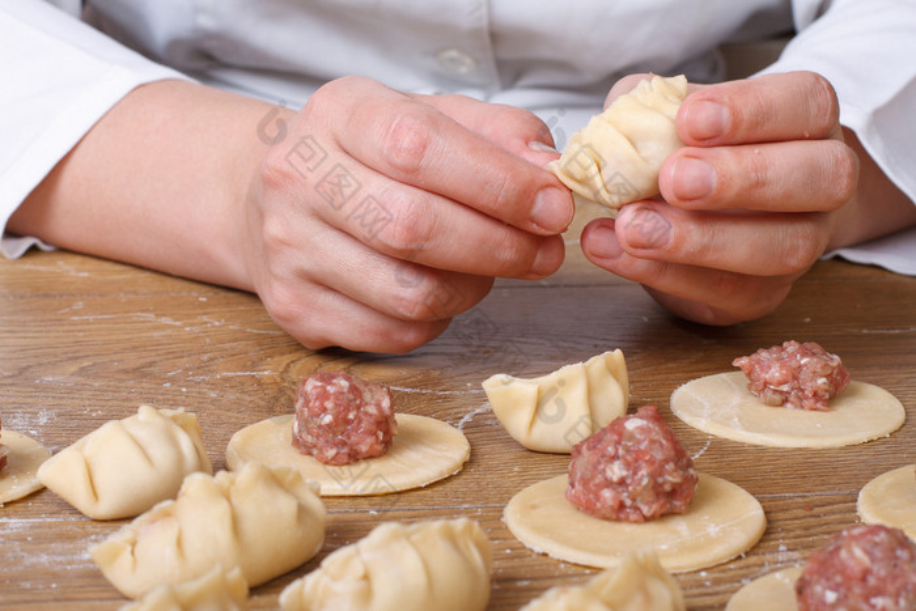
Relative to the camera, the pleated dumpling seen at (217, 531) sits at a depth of 43.1cm.
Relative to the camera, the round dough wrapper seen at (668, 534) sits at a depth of 44.8cm.
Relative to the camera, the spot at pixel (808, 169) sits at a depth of 52.1cm.
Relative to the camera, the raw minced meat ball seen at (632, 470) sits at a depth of 45.1cm.
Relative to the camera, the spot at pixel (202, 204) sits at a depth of 64.8cm.
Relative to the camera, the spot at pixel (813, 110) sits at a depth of 52.8cm.
